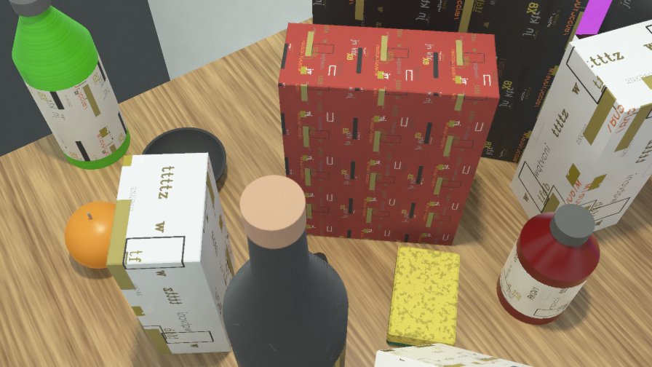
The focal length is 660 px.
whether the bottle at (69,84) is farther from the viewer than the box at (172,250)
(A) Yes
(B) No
A
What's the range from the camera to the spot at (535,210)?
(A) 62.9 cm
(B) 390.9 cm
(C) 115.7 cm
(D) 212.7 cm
A
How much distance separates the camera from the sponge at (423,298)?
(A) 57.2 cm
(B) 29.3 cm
A
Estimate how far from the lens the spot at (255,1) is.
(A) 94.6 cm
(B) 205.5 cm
B
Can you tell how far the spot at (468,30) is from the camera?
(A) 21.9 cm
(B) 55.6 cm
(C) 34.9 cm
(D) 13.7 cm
B
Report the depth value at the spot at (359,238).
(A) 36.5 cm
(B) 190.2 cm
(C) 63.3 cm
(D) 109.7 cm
C
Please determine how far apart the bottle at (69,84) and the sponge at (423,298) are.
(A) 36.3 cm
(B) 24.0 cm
A
